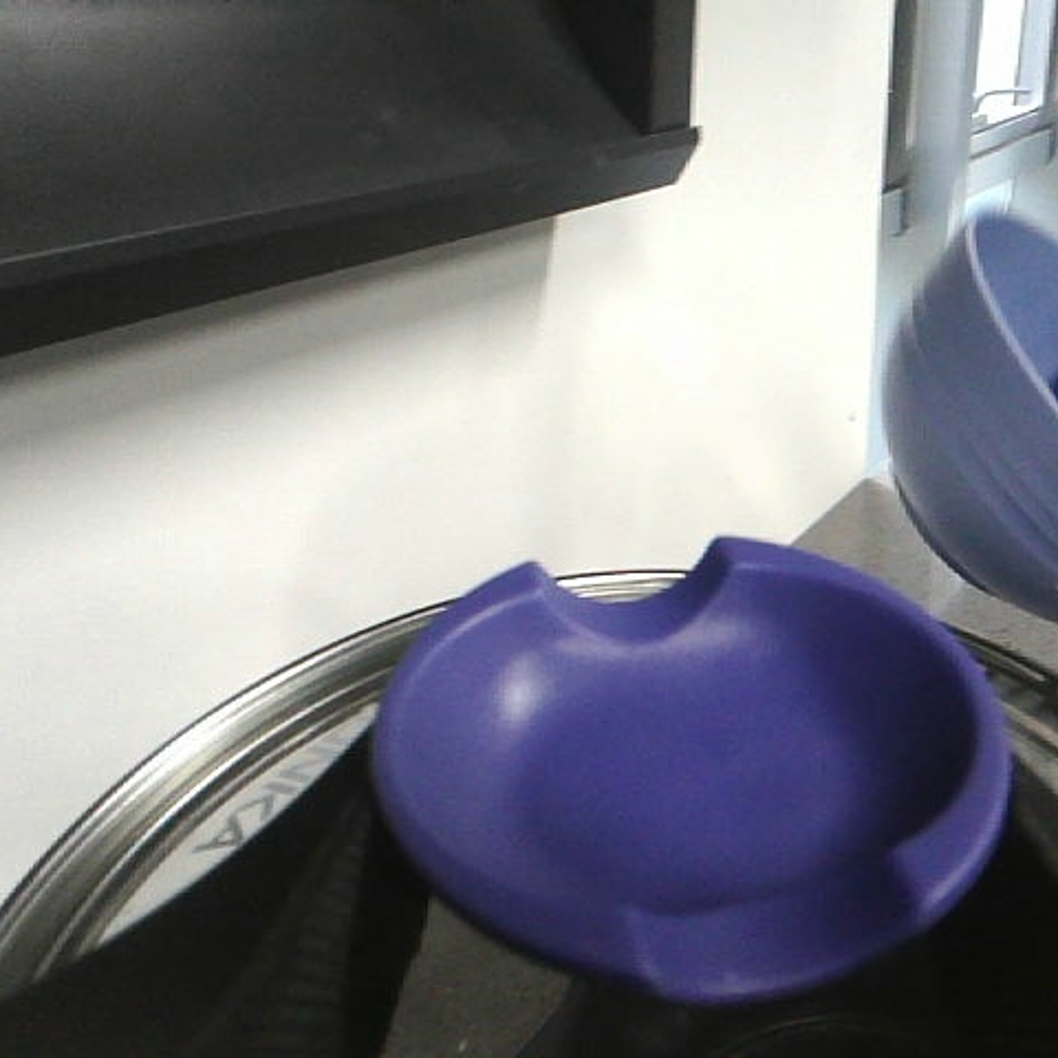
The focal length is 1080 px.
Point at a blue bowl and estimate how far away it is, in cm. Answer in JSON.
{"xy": [717, 787], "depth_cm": 11.2}
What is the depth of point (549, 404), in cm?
52.3
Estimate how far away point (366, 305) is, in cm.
41.7
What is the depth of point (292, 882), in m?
0.09
